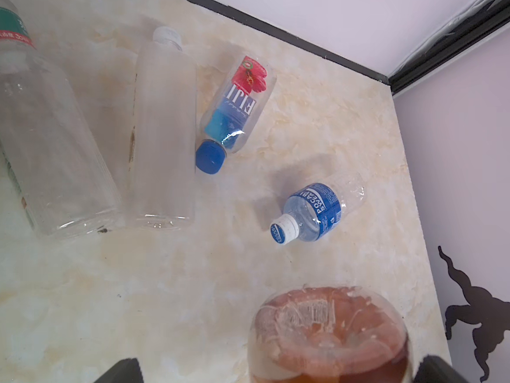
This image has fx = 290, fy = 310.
> Stretching a string straight from the camera to each, which of the brown bottle at 329,362 or the red flower at 250,74 needs less string?
The brown bottle
> If the image were spun a whole turn in its own plane, would the blue-labelled bottle at 329,200 lie to the left or right of the red flower at 250,74?
Right
> If the box drawn around the red flower at 250,74 is expanded until it covers the brown bottle at 329,362 too, which vertical edge of the box stays where it was, the left or right one?
Left
> A gripper starting at the camera moves straight at a fixed speed. Which of the brown bottle at 329,362 or the blue-labelled bottle at 329,200 takes more time to reach?
The blue-labelled bottle
> If the robot must leave behind whichever item appears nearer the top of the photo, which of the red flower at 250,74 or the brown bottle at 329,362 does it take?
The brown bottle
> Which of right or left would make the claim 'the blue-labelled bottle at 329,200 isn't on the gripper's ___' the truth, judging by the camera view?
Left
